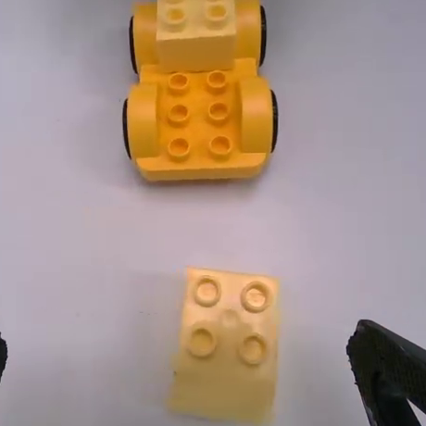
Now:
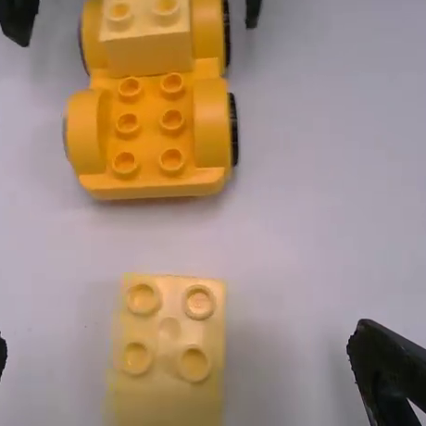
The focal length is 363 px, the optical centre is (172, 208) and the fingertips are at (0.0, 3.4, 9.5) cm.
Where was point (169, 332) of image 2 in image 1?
[230, 321]
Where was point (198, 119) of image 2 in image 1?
[245, 111]
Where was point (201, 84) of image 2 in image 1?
[246, 82]
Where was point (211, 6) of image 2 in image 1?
[250, 13]
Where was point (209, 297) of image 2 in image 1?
[265, 292]
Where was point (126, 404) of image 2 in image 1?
[192, 382]
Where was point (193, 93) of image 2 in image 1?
[239, 89]
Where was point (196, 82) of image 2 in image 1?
[242, 81]
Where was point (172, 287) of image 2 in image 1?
[232, 282]
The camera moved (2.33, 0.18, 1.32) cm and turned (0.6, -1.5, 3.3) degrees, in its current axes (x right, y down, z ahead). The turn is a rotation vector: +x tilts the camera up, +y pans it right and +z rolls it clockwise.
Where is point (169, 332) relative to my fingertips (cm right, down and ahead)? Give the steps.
Same point in image 1: (230, 321)
Lens distortion: small
With the camera's turn undone = (230, 321) rotated by (-0.6, 1.5, -3.3) degrees = (247, 322)
Parallax in x = 247 − 169 = 78 px
Pixels from centre = 247 − 172 = 75 px
Depth = (focal length × move right − pixels from centre × move ahead) / parallax = (363 × 2.33 − 75 × 1.32) / 78 = (845.79 − 99) / 78 = 746.79 / 78 = 9.6 cm
Right of the camera = (x − centre x) × depth / focal length = (169 − 172) × 9.6 / 363 = -0.1 cm
Down from the camera = (y − centre y) × depth / focal length = (332 − 208) × 9.6 / 363 = 3.3 cm
Offset = (right, down, depth) − fingertips = (-0.1, 3.3, 9.6) − (0.0, 3.4, 9.5) = (-0.1, -0.1, 0.1) cm
Between the fingers? yes
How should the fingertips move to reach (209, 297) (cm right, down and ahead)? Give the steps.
Same point in image 1: (265, 292)
Lens distortion: small
With the camera's turn undone = (265, 292) rotated by (-0.6, 1.5, -3.3) degrees = (280, 291)
Parallax in x = 280 − 209 = 71 px
Pixels from centre = 280 − 172 = 108 px
Depth = (focal length × move right − pixels from centre × move ahead) / parallax = (363 × 2.33 − 108 × 1.32) / 71 = (845.79 − 142.56) / 71 = 703.23 / 71 = 9.9 cm
Right of the camera = (x − centre x) × depth / focal length = (209 − 172) × 9.9 / 363 = 1.0 cm
Down from the camera = (y − centre y) × depth / focal length = (297 − 208) × 9.9 / 363 = 2.4 cm
Offset = (right, down, depth) − fingertips = (1.0, 2.4, 9.9) − (0.0, 3.4, 9.5) = (1.0, -1.0, 0.4) cm
Between the fingers? maybe
